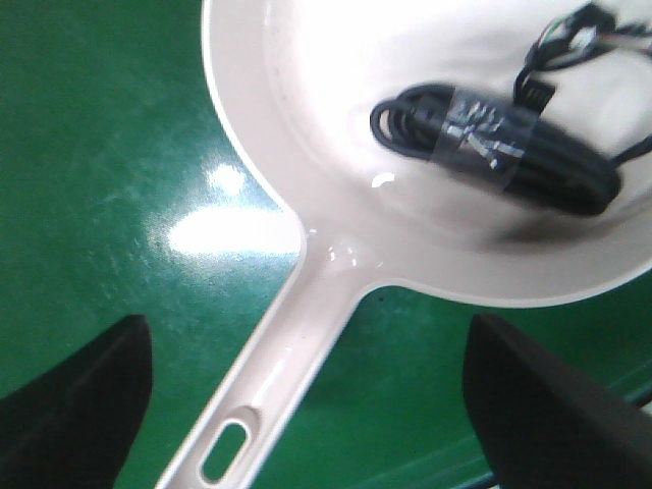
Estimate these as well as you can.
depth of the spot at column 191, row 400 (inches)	11.7
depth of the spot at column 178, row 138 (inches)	11.0
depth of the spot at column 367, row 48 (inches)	9.8
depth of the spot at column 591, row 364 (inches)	9.6
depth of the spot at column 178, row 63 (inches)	10.8
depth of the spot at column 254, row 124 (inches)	9.2
